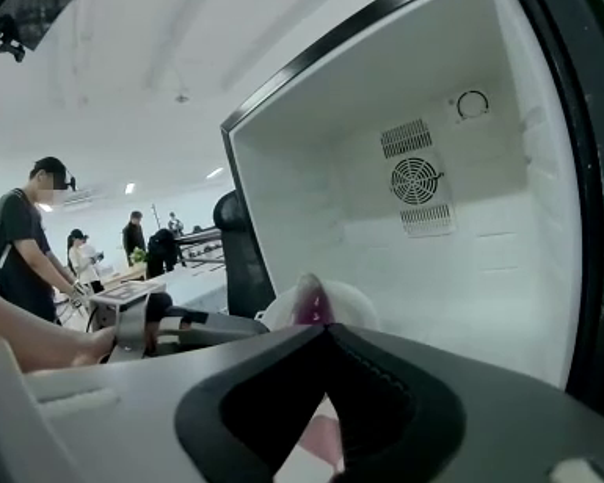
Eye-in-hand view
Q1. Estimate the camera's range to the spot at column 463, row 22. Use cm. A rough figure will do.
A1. Roughly 13 centimeters.

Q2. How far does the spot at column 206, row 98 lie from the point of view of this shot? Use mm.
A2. Close to 3926 millimeters.

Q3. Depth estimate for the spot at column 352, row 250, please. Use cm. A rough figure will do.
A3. 53 centimeters.

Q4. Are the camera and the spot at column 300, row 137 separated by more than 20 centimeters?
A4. yes

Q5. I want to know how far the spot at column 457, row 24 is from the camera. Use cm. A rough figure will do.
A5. The depth is 14 centimeters.

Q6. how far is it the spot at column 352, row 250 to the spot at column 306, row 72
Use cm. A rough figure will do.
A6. I get 38 centimeters.

